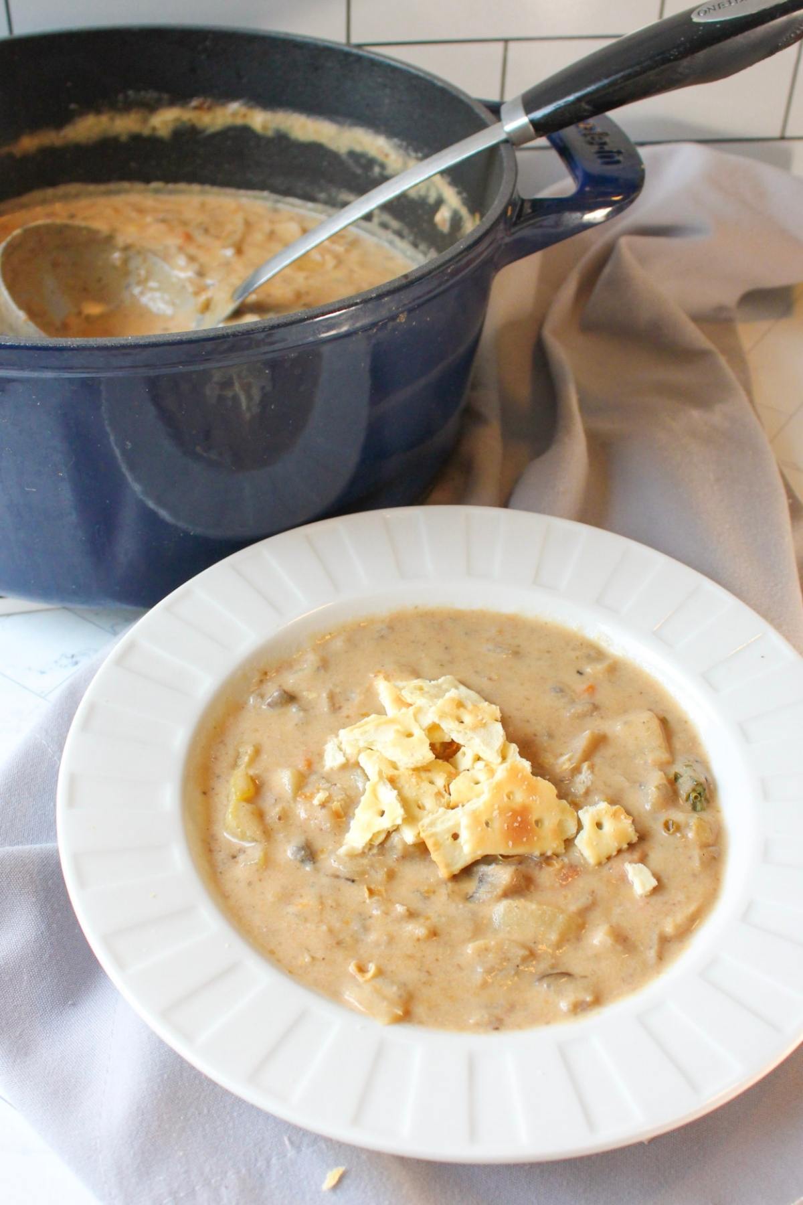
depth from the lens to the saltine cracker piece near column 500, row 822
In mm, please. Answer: 536 mm
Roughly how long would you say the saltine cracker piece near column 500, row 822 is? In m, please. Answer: 0.043 m
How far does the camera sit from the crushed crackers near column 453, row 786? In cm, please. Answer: 55.0 cm
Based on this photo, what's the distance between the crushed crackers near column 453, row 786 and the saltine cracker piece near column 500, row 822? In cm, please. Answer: 2.1 cm
